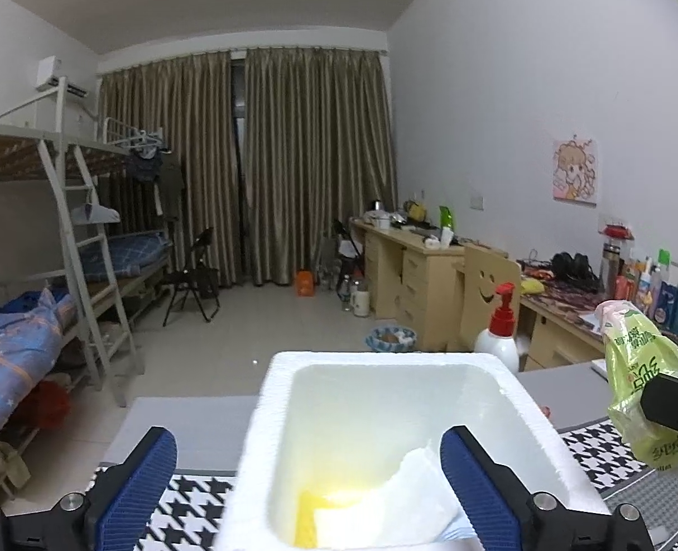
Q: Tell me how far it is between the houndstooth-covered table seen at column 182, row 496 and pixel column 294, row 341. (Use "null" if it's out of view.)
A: about 214 cm
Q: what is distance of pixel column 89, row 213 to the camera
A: about 153 cm
